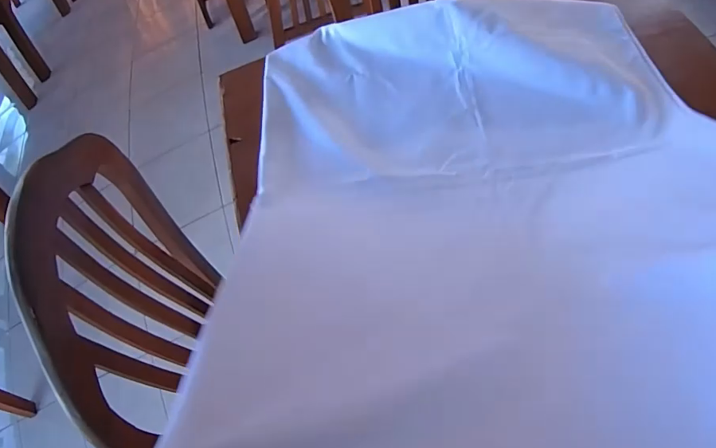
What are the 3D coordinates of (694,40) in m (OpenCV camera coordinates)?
(0.683, -0.418, 0.818)

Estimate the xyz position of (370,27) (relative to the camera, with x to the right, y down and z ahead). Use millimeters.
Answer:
(7, -365, 877)

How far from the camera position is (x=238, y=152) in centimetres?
82.4

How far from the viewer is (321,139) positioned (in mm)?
782

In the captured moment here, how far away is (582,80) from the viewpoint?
29.48 inches

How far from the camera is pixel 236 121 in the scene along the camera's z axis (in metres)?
0.852

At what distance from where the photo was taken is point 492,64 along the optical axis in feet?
2.584

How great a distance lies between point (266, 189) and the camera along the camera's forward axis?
75.1 cm

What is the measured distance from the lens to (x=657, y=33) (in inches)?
33.17

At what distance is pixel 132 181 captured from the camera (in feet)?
2.306

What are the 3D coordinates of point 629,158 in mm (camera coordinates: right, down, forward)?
(404, -107, 659)

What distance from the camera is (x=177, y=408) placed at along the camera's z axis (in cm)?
31.6
